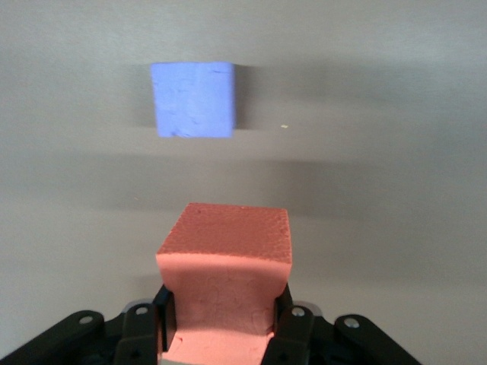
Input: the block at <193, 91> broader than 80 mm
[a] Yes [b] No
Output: [b] No
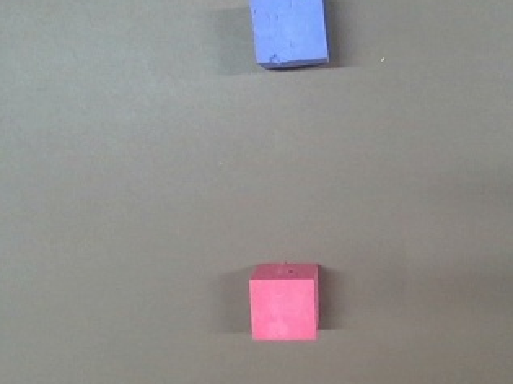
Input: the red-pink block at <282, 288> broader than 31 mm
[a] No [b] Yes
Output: [b] Yes
